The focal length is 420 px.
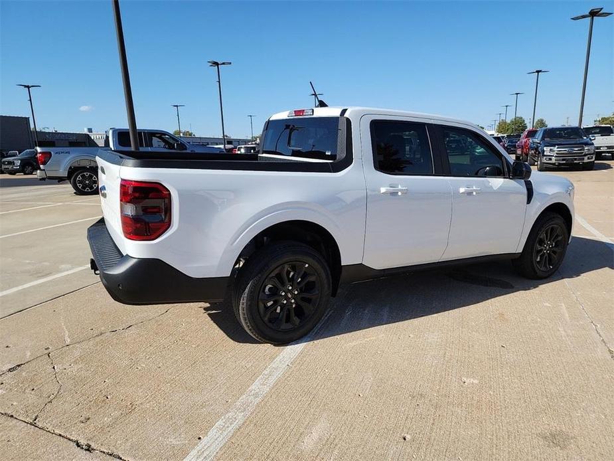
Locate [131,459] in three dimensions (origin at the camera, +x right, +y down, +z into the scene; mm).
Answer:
(-865, 1129, 2092)

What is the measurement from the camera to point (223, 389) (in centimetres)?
267

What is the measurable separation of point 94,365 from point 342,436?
182 centimetres

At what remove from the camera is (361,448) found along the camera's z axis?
2150mm

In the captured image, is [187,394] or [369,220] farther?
[369,220]

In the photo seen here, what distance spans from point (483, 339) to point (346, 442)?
161 cm

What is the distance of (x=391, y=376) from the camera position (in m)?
2.78

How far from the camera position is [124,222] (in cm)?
269

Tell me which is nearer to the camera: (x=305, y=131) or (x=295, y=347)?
(x=295, y=347)

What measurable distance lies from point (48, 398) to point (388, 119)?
313cm

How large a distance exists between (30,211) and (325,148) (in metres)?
9.42

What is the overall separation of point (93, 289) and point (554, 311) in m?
4.55

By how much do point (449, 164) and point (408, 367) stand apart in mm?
1913

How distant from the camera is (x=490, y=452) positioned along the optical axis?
2119 millimetres

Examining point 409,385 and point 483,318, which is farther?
point 483,318

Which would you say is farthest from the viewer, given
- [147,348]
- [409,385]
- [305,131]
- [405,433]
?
[305,131]

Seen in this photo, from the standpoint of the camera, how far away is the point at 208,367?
2.92 metres

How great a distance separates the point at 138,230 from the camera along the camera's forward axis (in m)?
2.65

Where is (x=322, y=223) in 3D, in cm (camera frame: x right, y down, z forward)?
(12, -5, 314)

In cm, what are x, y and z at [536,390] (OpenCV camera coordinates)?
(142, 99, 262)

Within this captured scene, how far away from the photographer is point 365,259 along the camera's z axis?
3.43 meters

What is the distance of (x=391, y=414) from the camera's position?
2412 mm

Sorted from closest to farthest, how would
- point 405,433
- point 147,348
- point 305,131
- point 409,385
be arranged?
point 405,433 < point 409,385 < point 147,348 < point 305,131
